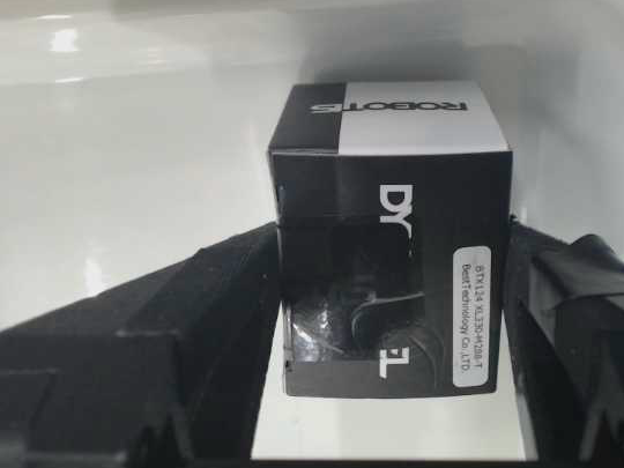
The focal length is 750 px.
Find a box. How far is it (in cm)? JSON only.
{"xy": [391, 171], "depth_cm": 13.8}
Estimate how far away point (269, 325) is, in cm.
14.4
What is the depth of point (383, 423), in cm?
23.3
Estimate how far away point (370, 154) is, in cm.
13.7
